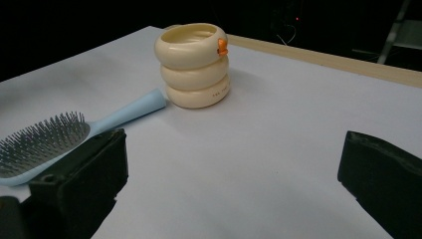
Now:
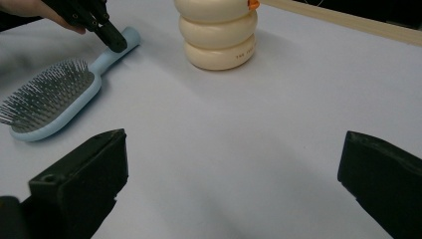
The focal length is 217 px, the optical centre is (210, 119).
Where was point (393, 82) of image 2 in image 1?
[349, 107]
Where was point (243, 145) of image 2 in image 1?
[224, 175]
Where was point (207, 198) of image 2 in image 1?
[193, 228]
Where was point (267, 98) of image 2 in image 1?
[243, 129]
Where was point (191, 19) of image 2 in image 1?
[171, 66]
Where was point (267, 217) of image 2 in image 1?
out of view
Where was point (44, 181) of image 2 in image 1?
on the gripper
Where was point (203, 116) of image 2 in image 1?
[187, 150]
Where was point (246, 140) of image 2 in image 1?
[226, 170]
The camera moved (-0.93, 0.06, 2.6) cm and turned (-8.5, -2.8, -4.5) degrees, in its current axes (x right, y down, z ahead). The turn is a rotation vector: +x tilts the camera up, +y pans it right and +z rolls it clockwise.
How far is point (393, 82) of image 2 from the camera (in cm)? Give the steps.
In image 1: (349, 107)
Lens distortion: small
Corrected for the turn = (349, 107) rotated by (8.5, 2.8, 4.5) degrees = (369, 85)
Shift in x = 369 - 393 = -24 px
Pixels from centre = 369 - 210 = 159 px
Depth = (focal length * move right - pixels from centre * move ahead) / shift = (217 * (-0.93) - 159 * 2.6) / (-24) = (-201.81 - 413.4) / (-24) = -615.21 / (-24) = 25.6 cm
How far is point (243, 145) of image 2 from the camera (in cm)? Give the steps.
In image 1: (224, 175)
Lens distortion: small
Corrected for the turn = (224, 175) rotated by (8.5, 2.8, 4.5) degrees = (231, 143)
Shift in x = 231 - 243 = -12 px
Pixels from centre = 231 - 210 = 21 px
Depth = (focal length * move right - pixels from centre * move ahead) / shift = (217 * (-0.93) - 21 * 2.6) / (-12) = (-201.81 - 54.6) / (-12) = -256.41 / (-12) = 21.4 cm
